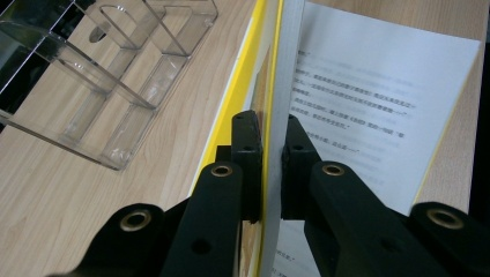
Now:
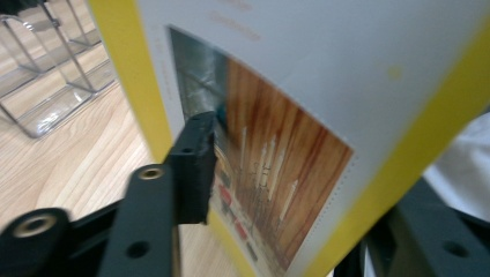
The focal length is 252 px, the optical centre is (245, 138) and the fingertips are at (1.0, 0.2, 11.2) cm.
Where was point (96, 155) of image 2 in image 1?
[173, 178]
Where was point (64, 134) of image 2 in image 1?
[141, 160]
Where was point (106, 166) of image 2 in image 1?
[184, 191]
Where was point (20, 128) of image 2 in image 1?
[106, 162]
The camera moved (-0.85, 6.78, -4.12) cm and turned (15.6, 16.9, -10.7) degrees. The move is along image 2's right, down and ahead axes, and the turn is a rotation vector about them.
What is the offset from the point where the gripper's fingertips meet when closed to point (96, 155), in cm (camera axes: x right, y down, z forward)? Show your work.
In image 1: (173, 178)
Lens distortion: small
With the camera's turn undone = (173, 178) rotated by (-15.6, -16.9, 10.7) degrees = (56, 240)
Shift in y = 240 − 155 = 85 px
Pixels from centre = 240 − 138 = 102 px
Depth = (focal length × move down − pixels from centre × move ahead) / shift = (252 × 6.78 − 102 × (-4.12)) / 85 = (1708.56 − (-420.24)) / 85 = 2128.8 / 85 = 25.0 cm
Right of the camera ≈ -14.9 cm
Down from the camera ≈ 1.7 cm
Offset = (right, down, depth) − fingertips = (-14.9, 1.7, 25.0) − (1.0, 0.2, 11.2) = (-15.9, 1.5, 13.8) cm
Between the fingers? no
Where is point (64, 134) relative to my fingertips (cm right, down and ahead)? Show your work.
In image 1: (141, 160)
Lens distortion: small
With the camera's turn undone = (141, 160) rotated by (-15.6, -16.9, 10.7) degrees = (18, 211)
Shift in y = 211 − 134 = 77 px
Pixels from centre = 211 − 138 = 73 px
Depth = (focal length × move down − pixels from centre × move ahead) / shift = (252 × 6.78 − 73 × (-4.12)) / 77 = (1708.56 − (-300.76)) / 77 = 2009.32 / 77 = 26.1 cm
Right of the camera ≈ -19.0 cm
Down from the camera ≈ -0.5 cm
Offset = (right, down, depth) − fingertips = (-19.0, -0.5, 26.1) − (1.0, 0.2, 11.2) = (-20.0, -0.7, 14.9) cm
Between the fingers? no
